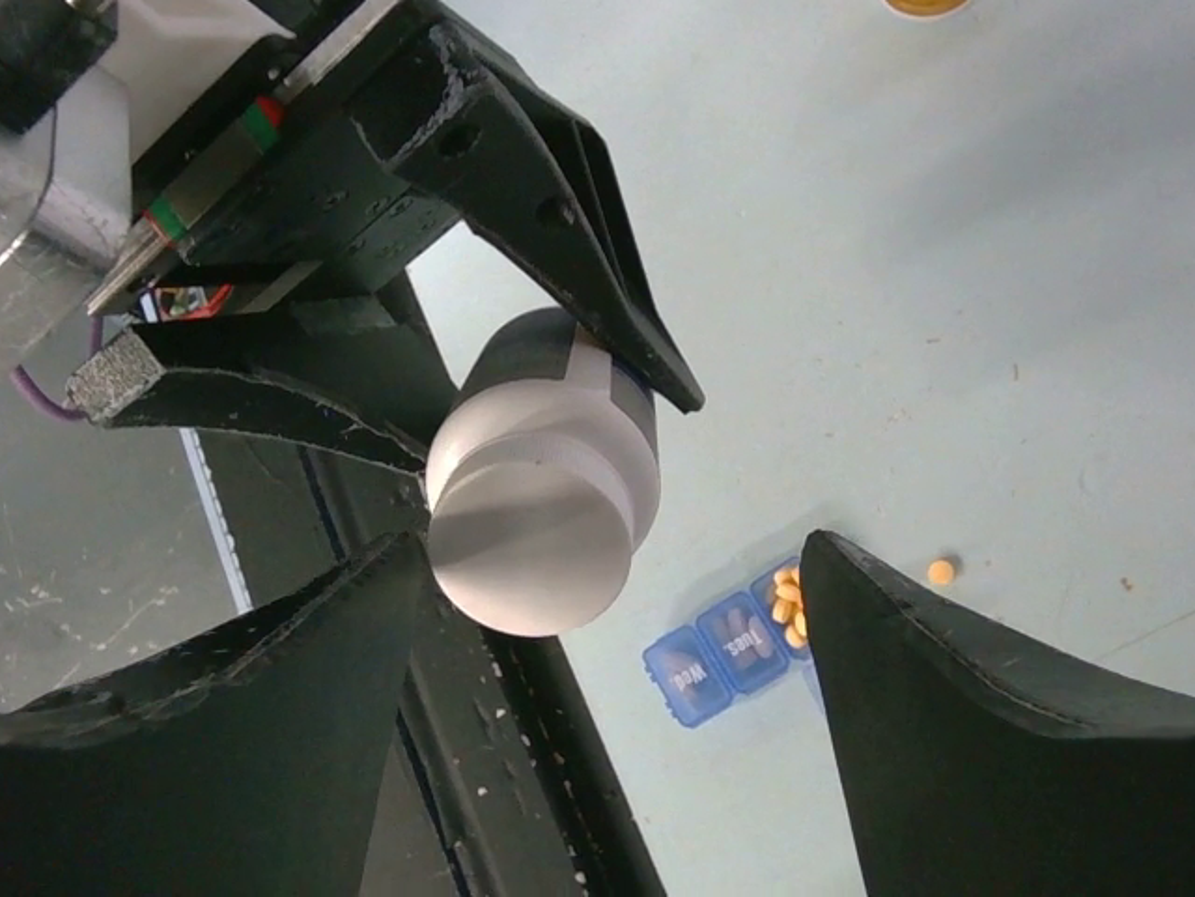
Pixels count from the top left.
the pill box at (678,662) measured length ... 1.6 in
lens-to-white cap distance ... 5.8 in
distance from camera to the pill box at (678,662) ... 14.0 in
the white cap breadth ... 1.5 in
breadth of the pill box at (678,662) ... 1.1 in
